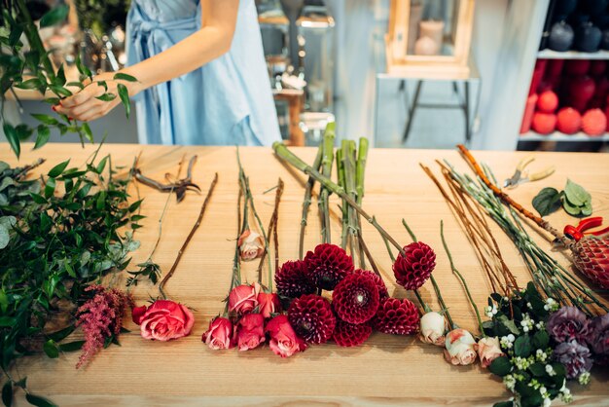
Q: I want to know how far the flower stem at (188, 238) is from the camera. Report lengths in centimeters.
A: Its depth is about 122.1 cm.
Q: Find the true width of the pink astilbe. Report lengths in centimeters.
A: Something like 6.9 cm.
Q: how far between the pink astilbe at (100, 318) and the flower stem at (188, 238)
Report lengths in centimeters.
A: Close to 26.2 cm.
